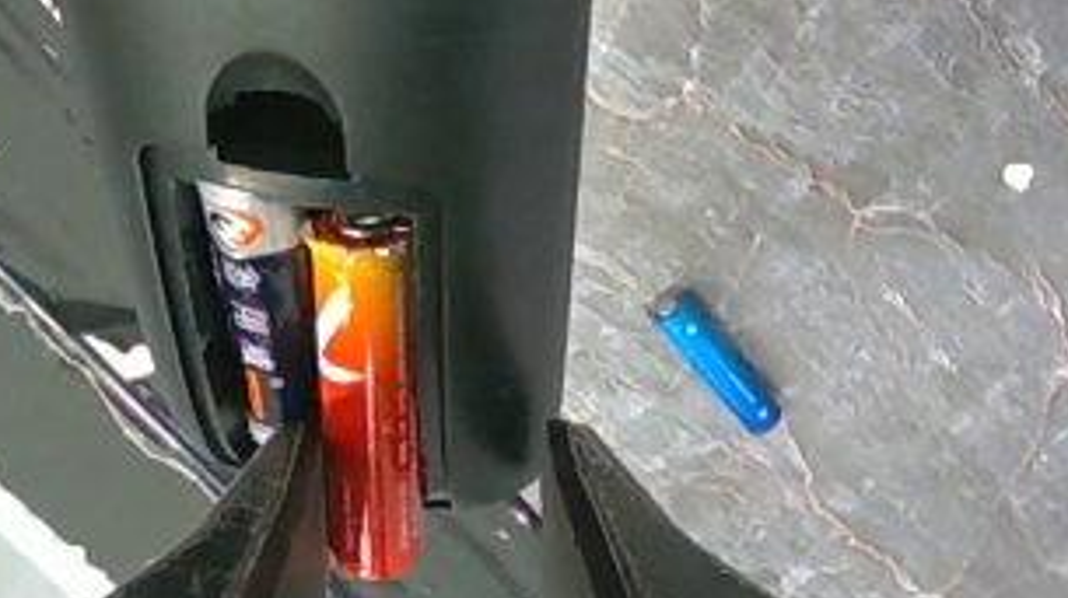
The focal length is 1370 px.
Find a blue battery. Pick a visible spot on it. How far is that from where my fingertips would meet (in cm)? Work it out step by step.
Where the fingertips would meet: pixel (431, 446), depth ≈ 14.9 cm
Blue battery: pixel (716, 361), depth ≈ 33.2 cm
Ahead = object depth - fingertip depth = 33.2 - 14.9 = 18.3 cm
Right of the fingertips ≈ 6.6 cm
Down from the fingertips ≈ 0.2 cm
Total distance = √(ahead² + right² + down²) = √(18.3² + 6.6² + 0.2²) = 19.5 cm
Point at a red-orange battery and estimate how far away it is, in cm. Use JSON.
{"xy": [358, 382], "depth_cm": 13.3}
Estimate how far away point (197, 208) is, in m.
0.125
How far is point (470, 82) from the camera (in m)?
0.108
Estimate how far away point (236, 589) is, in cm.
9.6
